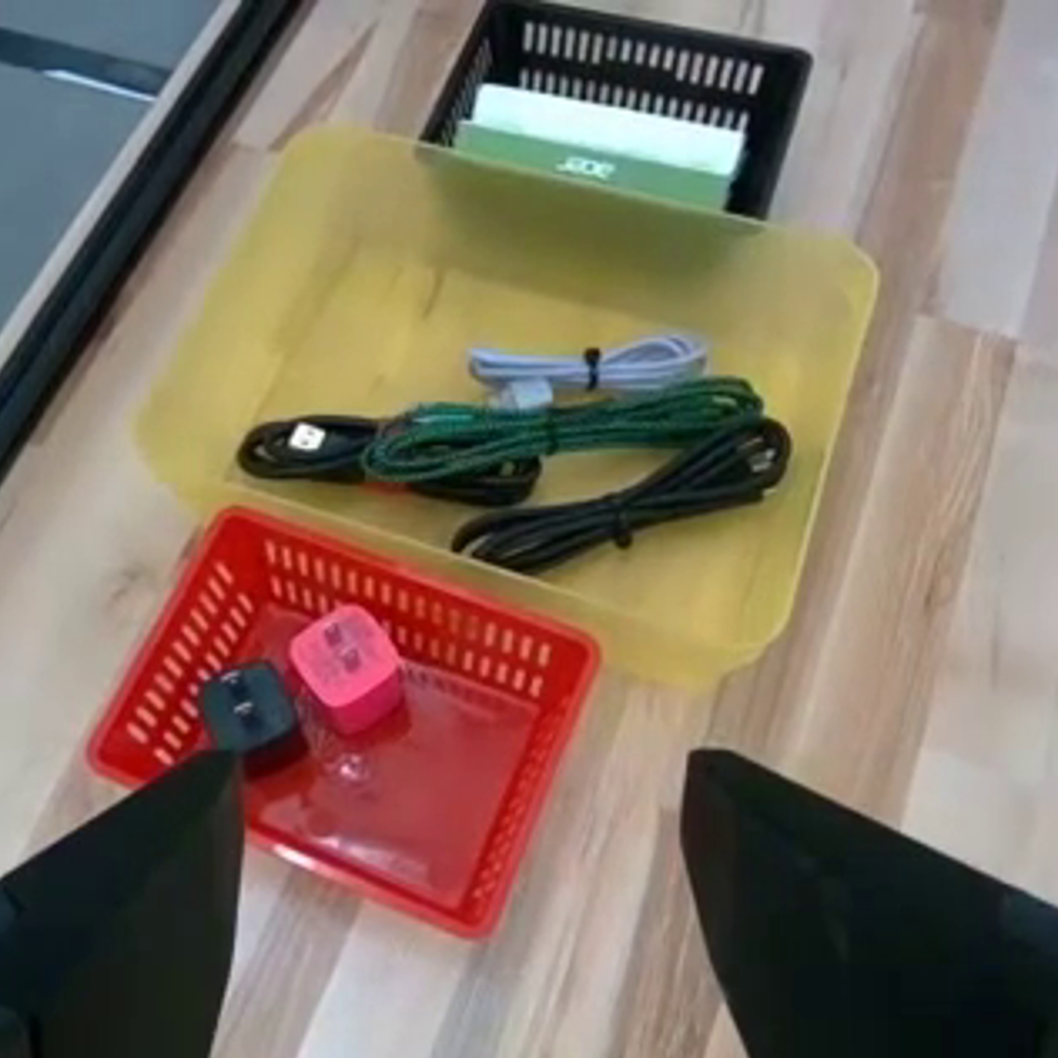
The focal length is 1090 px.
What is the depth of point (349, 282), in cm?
52.9
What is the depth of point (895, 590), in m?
0.44
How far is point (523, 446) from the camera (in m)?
0.45
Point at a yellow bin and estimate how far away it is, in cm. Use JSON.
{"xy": [192, 376], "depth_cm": 45.5}
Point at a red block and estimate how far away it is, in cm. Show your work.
Pixel: (353, 674)
Edges: (317, 623), (385, 719)
Span in the image = sqrt((385 - 317)**2 + (719 - 623)**2) = 118 px
Actual span ~ 4.6 cm
Distance = focal length * actual span / span in the image = 1090 * 4.6 / 118 = 42.5 cm
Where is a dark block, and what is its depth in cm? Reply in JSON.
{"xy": [249, 711], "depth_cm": 39.3}
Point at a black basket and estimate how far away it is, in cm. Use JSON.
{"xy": [617, 58], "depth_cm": 52.1}
